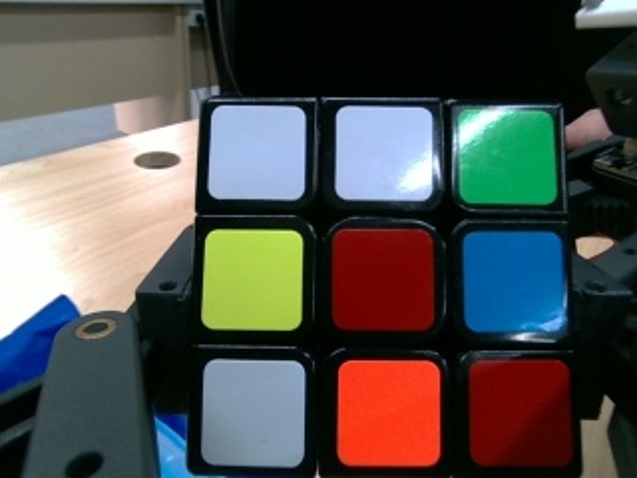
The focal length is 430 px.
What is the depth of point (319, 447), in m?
0.07
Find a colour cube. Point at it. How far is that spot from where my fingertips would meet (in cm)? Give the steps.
Where the fingertips would meet: pixel (353, 263), depth ≈ 11.2 cm
Colour cube: pixel (383, 363), depth ≈ 7.2 cm
Ahead = object depth - fingertip depth = 7.2 - 11.2 = -4.0 cm
Right of the fingertips ≈ 0.1 cm
Down from the fingertips ≈ 1.4 cm
Straight-line distance = √(ahead² + right² + down²) = √((-4.0)² + 0.1² + 1.4²) = 4.2 cm
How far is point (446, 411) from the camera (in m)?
0.07
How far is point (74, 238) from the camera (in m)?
0.34
